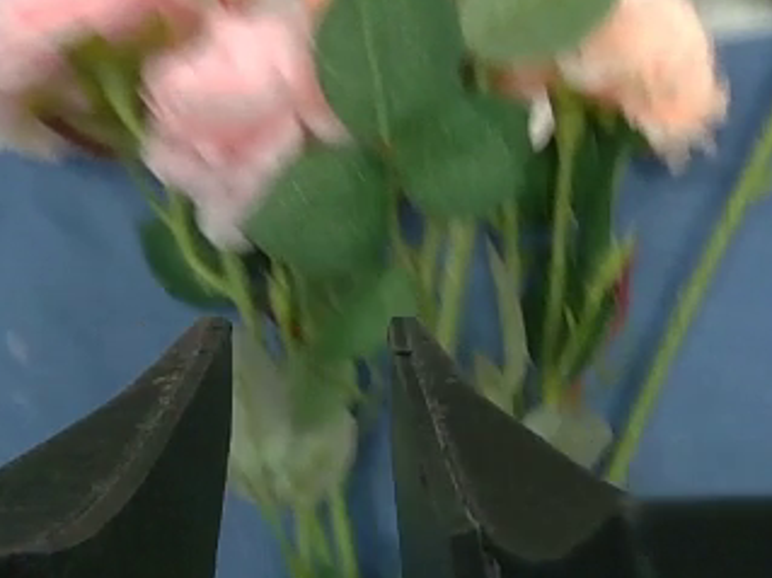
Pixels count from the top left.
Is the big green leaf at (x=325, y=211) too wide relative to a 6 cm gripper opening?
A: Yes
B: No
B: No

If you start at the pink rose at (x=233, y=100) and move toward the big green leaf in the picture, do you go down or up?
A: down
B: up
A: down

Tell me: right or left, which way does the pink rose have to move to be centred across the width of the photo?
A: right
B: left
A: right

